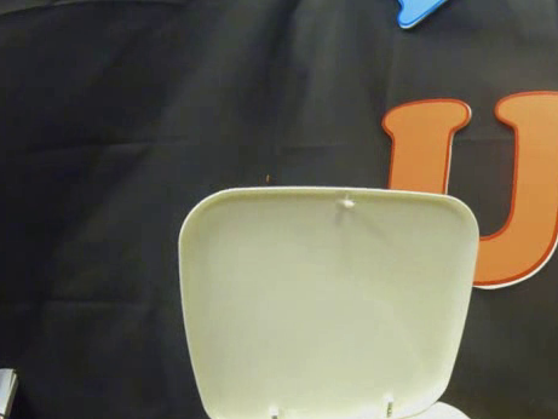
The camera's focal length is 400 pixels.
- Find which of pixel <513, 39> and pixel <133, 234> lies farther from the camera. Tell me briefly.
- Farther: pixel <133, 234>
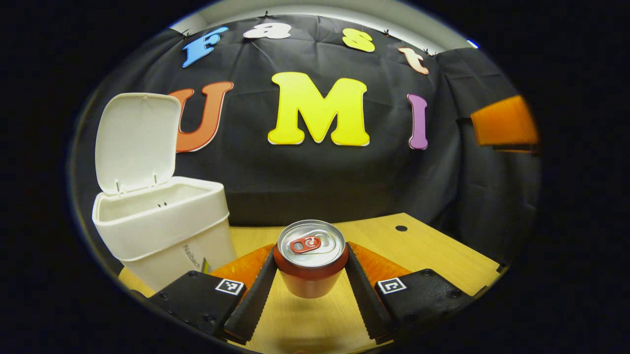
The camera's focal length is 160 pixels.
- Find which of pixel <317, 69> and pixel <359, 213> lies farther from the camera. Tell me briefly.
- Farther: pixel <359, 213>
